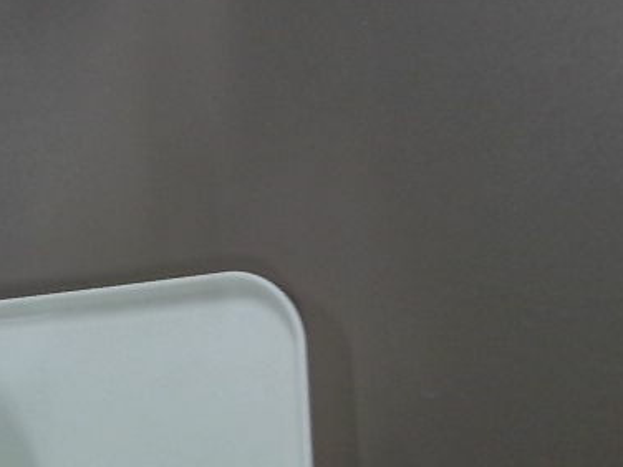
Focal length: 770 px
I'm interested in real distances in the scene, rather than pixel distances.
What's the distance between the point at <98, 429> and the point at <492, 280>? 195 millimeters
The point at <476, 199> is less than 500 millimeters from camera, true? yes
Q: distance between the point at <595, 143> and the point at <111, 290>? 223 millimeters
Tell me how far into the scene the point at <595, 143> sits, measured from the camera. 306 millimeters
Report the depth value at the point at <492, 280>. 311 millimeters
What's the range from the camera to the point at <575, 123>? 309 millimeters
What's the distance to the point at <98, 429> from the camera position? 360 millimeters
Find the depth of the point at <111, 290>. 360 millimeters
